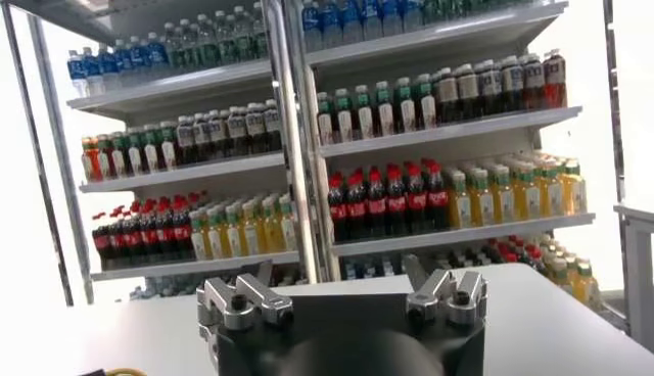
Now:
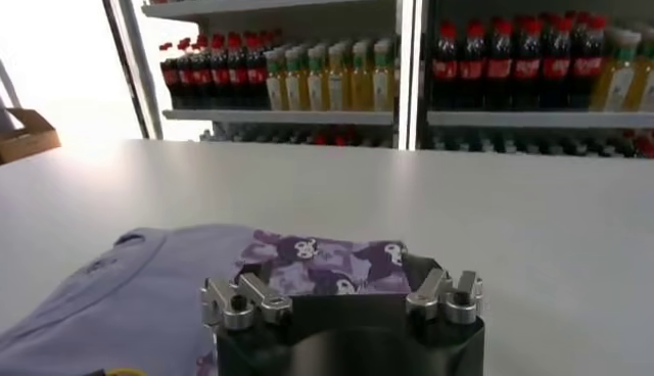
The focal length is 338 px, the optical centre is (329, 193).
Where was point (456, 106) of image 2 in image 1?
[352, 238]
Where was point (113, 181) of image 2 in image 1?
[18, 353]
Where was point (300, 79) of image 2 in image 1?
[221, 231]
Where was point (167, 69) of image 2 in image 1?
[98, 236]
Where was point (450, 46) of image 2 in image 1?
[337, 193]
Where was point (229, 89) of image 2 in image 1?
[158, 246]
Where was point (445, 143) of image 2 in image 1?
[355, 270]
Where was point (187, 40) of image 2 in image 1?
[121, 207]
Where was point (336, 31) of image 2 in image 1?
[254, 187]
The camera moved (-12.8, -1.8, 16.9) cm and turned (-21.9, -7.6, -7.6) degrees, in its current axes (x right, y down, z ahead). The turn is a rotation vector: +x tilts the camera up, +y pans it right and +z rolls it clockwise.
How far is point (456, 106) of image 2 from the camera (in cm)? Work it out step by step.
Same point in image 1: (352, 238)
Lens distortion: small
With the camera's turn undone = (352, 238) rotated by (21.9, 7.6, 7.6) degrees = (402, 113)
Shift in x = 402 - 456 = -54 px
Pixels from centre = 402 - 329 = 73 px
Depth = (focal length * move right - pixels from centre * move ahead) / shift = (338 * (-12.8) - 73 * 16.9) / (-54) = (-4326.4 - 1233.7) / (-54) = -5560.1 / (-54) = 103.0 cm
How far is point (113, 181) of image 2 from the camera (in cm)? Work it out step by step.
Same point in image 1: (18, 353)
Lens distortion: small
With the camera's turn undone = (18, 353) rotated by (21.9, 7.6, 7.6) degrees = (103, 174)
Shift in x = 103 - 113 = -10 px
Pixels from centre = 103 - 329 = -226 px
Depth = (focal length * move right - pixels from centre * move ahead) / shift = (338 * (-12.8) - (-226) * 16.9) / (-10) = (-4326.4 - (-3819.4)) / (-10) = -507 / (-10) = 50.7 cm
